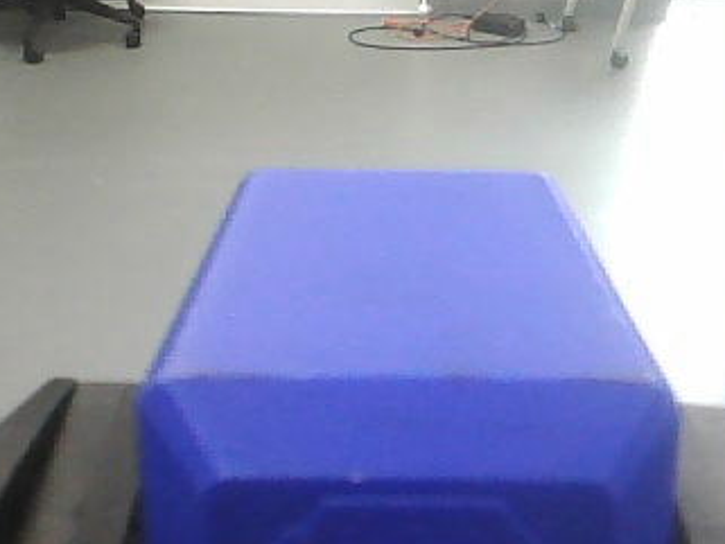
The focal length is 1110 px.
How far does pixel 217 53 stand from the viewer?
3510 millimetres

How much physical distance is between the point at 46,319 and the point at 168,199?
55.1 cm

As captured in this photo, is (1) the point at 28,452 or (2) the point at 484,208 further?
(2) the point at 484,208

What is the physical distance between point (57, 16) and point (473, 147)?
1.622 metres

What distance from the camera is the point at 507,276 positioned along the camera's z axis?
10.4 centimetres

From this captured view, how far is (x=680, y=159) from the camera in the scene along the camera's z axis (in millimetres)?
2811

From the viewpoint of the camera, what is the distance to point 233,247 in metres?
0.112

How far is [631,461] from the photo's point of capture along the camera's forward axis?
0.084m

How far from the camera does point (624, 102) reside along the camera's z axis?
3.149m

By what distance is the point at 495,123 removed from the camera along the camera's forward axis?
3019 mm

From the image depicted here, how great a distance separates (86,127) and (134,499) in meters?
2.955

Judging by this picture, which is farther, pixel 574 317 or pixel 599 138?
pixel 599 138

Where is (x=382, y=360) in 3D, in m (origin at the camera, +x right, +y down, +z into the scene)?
(0.002, 0.007, 0.091)

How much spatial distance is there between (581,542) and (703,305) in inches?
86.74

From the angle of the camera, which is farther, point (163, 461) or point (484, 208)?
point (484, 208)

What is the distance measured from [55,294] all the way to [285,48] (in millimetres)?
1628

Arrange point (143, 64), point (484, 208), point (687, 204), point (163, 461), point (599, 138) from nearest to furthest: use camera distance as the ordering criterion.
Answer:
point (163, 461)
point (484, 208)
point (687, 204)
point (599, 138)
point (143, 64)

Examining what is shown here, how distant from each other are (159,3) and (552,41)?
54.69 inches

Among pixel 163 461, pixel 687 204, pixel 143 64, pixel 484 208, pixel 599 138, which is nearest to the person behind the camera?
pixel 163 461

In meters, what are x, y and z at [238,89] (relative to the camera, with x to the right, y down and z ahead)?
(-0.362, -0.534, 3.226)

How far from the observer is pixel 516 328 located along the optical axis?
95 mm

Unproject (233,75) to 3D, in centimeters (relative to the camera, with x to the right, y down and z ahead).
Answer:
(-38.7, -59.2, 332.9)

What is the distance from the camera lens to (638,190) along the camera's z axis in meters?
2.645
